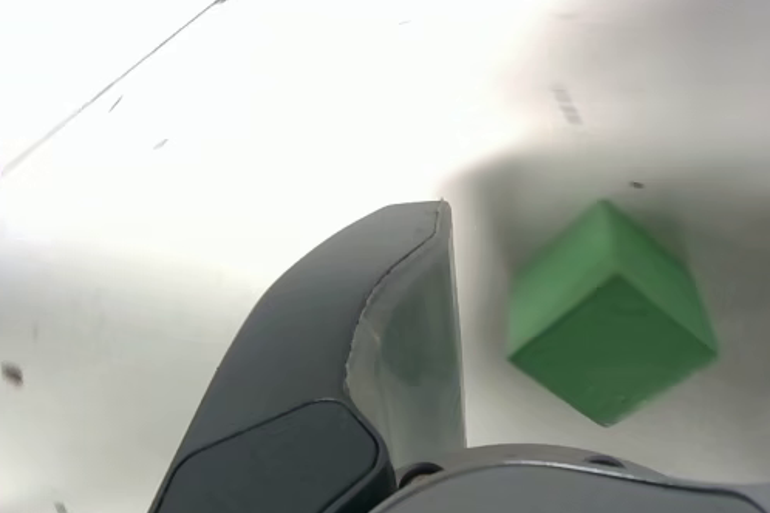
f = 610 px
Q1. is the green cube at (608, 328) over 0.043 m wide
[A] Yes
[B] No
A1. A

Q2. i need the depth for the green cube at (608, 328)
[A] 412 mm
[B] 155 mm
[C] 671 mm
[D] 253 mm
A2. B

